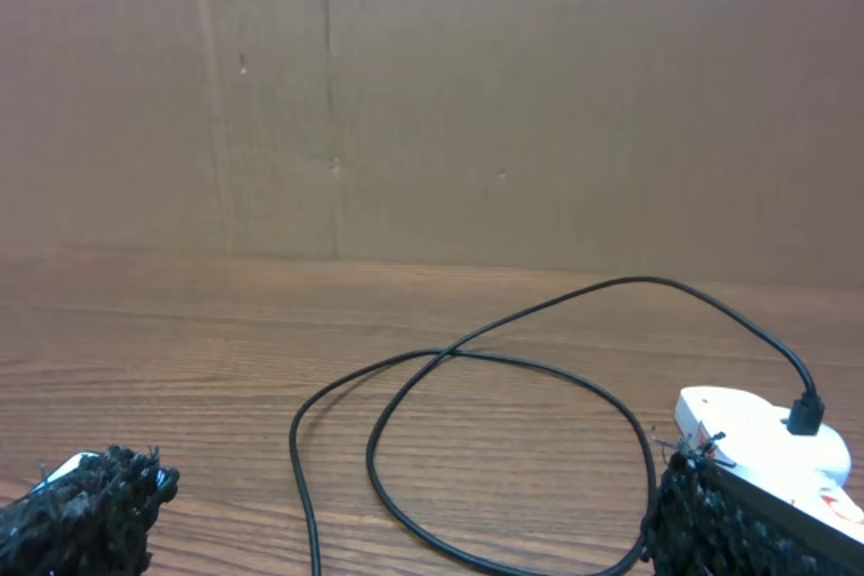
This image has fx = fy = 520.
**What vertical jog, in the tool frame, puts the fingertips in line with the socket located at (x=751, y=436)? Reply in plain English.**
Move 12.5 cm down.

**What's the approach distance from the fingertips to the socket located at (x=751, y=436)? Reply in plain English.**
Looks like 15.7 cm.

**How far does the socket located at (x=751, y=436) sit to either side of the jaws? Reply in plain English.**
It comes to 18.9 cm right.

